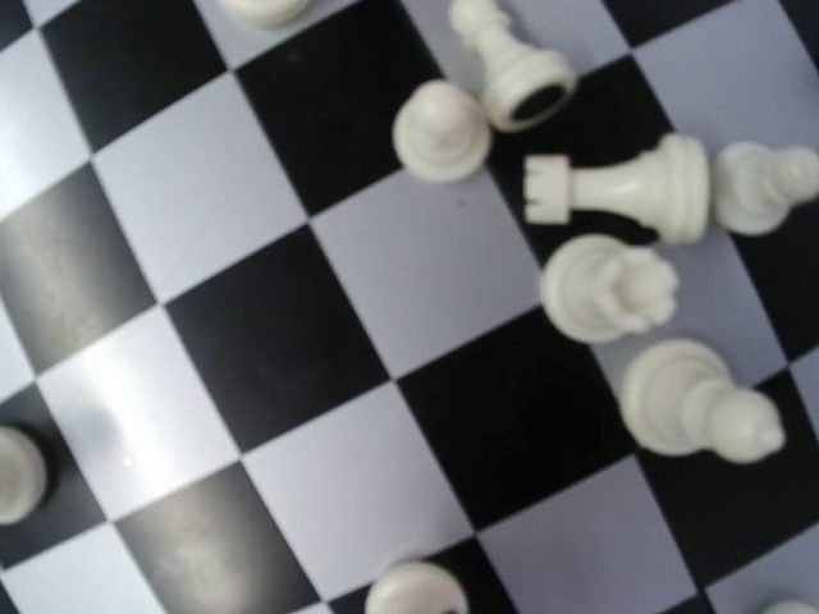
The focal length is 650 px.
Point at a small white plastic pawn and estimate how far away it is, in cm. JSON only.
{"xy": [442, 134], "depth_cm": 9.0}
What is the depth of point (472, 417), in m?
0.112
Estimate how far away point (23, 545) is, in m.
0.120
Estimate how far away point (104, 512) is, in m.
0.118
